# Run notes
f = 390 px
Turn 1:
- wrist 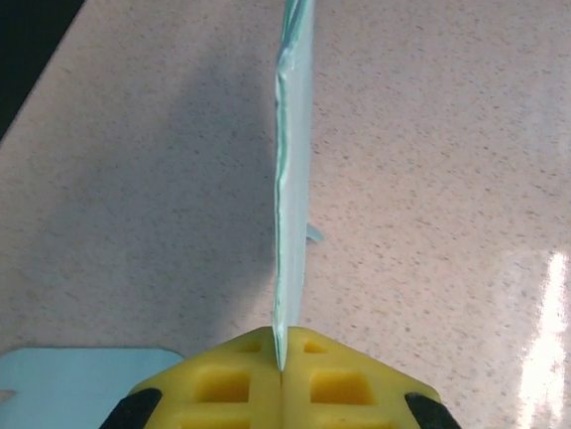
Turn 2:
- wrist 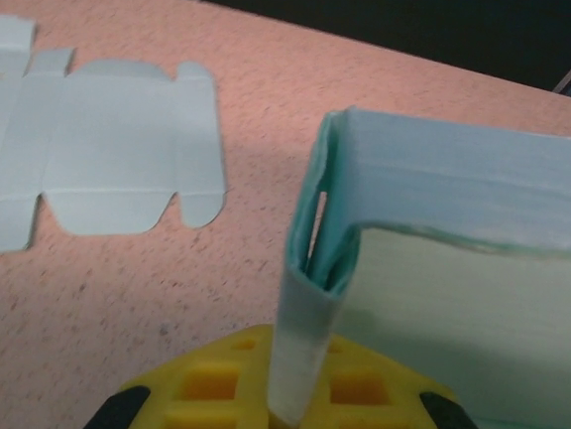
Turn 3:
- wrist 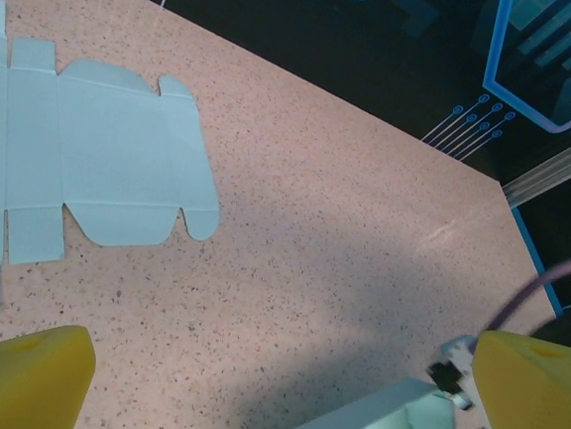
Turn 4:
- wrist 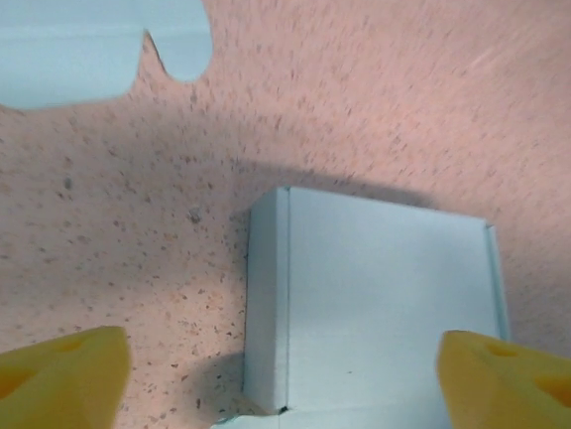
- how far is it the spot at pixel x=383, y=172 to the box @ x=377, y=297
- 11.0 cm
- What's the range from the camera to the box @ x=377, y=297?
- 20.0 cm
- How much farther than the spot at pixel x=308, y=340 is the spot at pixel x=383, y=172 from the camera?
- 10.1 cm
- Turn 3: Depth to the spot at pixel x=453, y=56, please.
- 59.1 cm
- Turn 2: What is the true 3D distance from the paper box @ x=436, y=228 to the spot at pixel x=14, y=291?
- 28.7 cm
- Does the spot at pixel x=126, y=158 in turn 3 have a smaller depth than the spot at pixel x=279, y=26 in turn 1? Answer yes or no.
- yes
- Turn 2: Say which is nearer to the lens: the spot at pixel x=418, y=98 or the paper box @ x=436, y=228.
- the paper box @ x=436, y=228
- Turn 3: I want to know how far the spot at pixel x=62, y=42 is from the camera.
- 39.3 cm
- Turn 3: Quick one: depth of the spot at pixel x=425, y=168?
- 68.6 cm
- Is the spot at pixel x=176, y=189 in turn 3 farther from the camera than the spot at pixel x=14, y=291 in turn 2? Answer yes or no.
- yes
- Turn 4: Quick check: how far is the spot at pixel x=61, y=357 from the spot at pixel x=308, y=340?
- 12.1 cm
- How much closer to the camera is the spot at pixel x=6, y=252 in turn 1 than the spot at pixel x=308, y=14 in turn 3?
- 11.2 cm
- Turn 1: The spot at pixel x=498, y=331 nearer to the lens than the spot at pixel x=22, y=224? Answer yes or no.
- yes
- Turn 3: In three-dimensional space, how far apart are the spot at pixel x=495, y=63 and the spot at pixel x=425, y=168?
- 19.4 cm
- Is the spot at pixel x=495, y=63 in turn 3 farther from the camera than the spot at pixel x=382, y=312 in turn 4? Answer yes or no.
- yes
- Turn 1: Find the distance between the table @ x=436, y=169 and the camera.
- 39.9 cm
